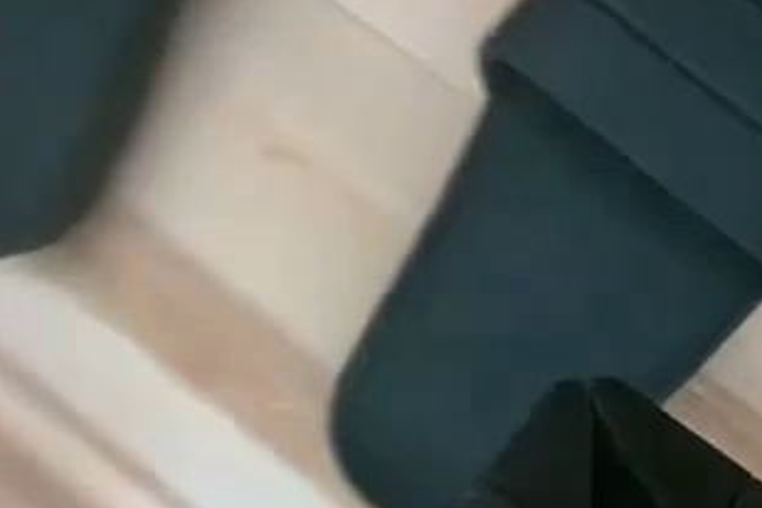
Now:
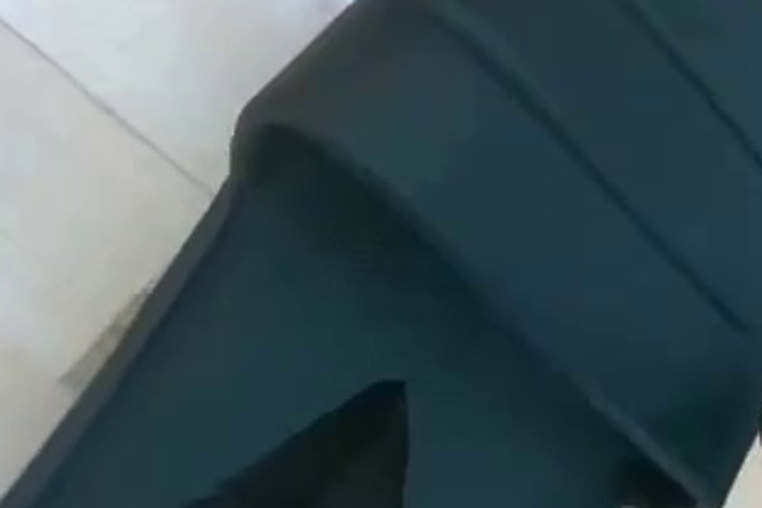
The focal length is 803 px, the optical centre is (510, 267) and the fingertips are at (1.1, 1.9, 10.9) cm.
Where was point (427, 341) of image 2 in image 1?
[606, 196]
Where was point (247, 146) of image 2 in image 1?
[487, 69]
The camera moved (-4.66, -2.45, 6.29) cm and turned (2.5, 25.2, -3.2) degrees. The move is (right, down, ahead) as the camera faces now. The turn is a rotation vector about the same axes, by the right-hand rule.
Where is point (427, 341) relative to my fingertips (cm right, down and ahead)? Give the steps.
Match in image 1: (606, 196)
Lens distortion: small
Without the rotation = (606, 196) rotated by (-2.5, -25.2, 3.2) degrees = (247, 225)
Parallax in x = 247 − 427 = -180 px
Pixels from centre = 247 − 510 = -263 px
Depth = (focal length × move right − pixels from centre × move ahead) ÷ parallax = (803 × (-4.66) − (-263) × 6.29) ÷ (-180) = (-3741.98 − (-1654.27)) ÷ (-180) = -2087.71 ÷ (-180) = 11.6 cm
Right of the camera = (x − centre x) × depth ÷ focal length = (427 − 510) × 11.6 ÷ 803 = -1.2 cm
Down from the camera = (y − centre y) × depth ÷ focal length = (341 − 267) × 11.6 ÷ 803 = 1.1 cm
From the fingertips = (right, down, depth) − fingertips = (-1.2, 1.1, 11.6) − (1.1, 1.9, 10.9) = (-2.3, -0.8, 0.7) cm
Is that point where the fingertips would close? maybe
